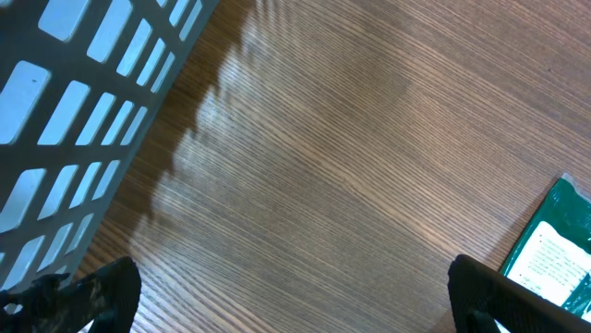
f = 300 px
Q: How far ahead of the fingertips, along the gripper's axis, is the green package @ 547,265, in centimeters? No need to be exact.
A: 11
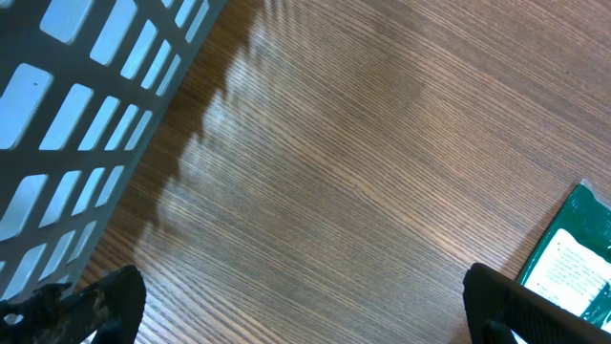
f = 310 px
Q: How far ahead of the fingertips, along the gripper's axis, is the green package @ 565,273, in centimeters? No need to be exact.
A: 11
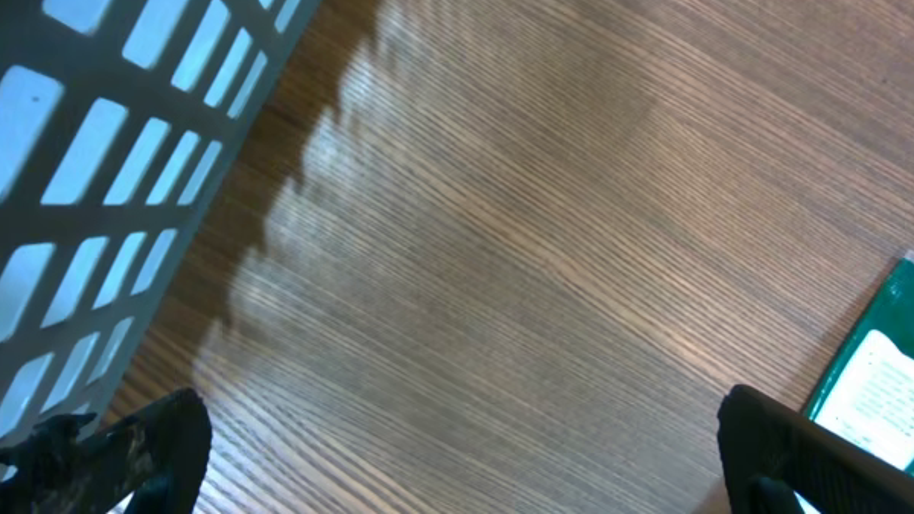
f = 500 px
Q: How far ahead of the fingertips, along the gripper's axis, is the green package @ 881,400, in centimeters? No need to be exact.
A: 11
